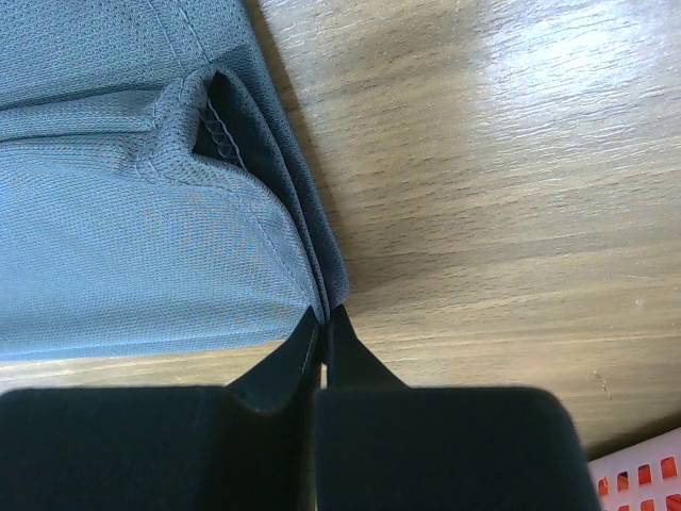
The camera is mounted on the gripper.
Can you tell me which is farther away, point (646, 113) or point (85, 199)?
point (85, 199)
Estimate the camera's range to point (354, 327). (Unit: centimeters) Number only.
15.7
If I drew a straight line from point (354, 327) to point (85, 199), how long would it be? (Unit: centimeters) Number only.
9.8
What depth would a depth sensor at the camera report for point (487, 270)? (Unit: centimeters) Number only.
12.6
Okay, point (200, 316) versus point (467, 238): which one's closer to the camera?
point (467, 238)
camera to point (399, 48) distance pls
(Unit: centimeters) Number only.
8.6
